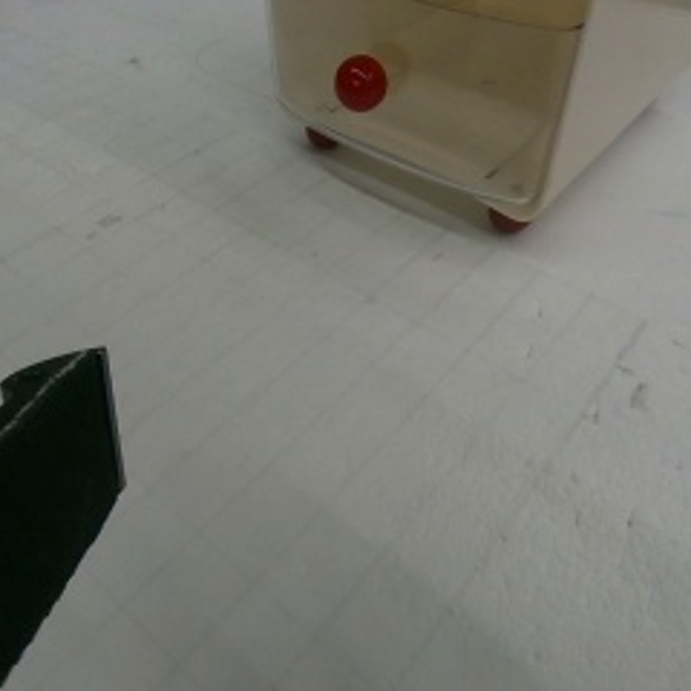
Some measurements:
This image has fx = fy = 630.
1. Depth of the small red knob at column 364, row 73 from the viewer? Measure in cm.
roughly 19.7 centimetres
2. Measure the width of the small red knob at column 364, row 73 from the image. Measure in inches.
roughly 0.6 inches
